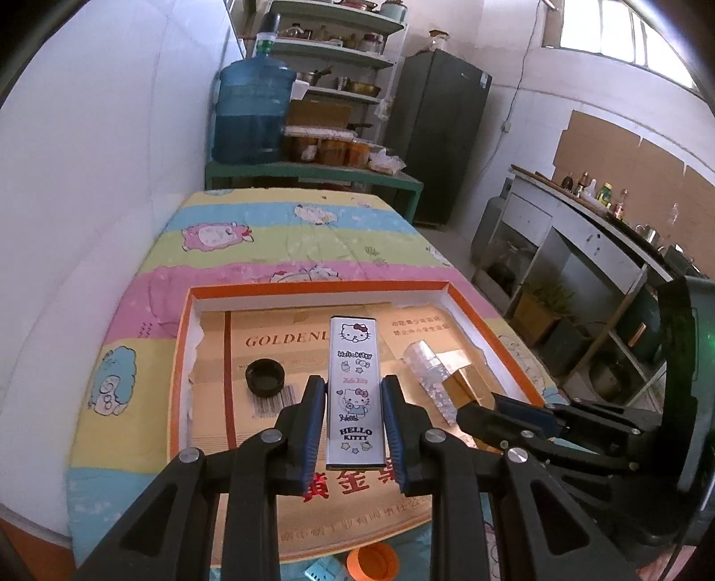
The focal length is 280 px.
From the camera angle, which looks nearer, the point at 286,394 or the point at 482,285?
the point at 286,394

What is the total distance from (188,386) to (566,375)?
139.9 centimetres

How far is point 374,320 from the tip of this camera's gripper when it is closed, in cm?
3.7

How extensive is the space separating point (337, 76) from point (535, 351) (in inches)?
90.60

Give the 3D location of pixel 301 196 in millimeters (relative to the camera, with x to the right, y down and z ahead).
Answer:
(-120, -268, 589)

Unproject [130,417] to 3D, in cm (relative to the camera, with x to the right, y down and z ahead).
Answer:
(-17.2, 8.1, 14.7)

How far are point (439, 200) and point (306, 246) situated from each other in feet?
6.663

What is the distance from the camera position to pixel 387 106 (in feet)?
5.198

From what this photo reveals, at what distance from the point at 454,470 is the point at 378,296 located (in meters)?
0.256

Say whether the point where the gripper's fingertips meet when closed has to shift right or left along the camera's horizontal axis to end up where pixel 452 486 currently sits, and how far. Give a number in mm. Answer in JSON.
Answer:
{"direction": "right", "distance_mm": 25}

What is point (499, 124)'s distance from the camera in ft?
5.222

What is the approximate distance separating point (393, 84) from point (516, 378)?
7.154 feet

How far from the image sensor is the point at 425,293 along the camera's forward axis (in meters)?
0.329

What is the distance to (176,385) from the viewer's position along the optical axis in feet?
0.513

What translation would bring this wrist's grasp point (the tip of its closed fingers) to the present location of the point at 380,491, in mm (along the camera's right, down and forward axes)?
(18, 87, 27)

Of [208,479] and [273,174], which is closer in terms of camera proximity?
[208,479]

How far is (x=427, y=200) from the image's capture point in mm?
2044

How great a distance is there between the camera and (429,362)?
0.231 meters

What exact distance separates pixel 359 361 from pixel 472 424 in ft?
0.256

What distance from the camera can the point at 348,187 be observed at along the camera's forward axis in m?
1.646

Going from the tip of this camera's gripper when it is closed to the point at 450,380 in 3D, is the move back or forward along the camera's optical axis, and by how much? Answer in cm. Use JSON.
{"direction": "forward", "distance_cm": 3.2}

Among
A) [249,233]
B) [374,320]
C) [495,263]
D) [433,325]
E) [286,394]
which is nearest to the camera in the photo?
[374,320]

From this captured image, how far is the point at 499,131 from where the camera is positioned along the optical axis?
1621mm

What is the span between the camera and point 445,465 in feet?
0.213

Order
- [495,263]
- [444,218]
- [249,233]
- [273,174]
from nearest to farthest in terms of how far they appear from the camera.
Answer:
1. [249,233]
2. [273,174]
3. [495,263]
4. [444,218]

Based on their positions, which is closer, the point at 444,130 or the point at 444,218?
the point at 444,130

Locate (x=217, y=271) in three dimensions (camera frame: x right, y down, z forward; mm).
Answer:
(-169, -51, 309)
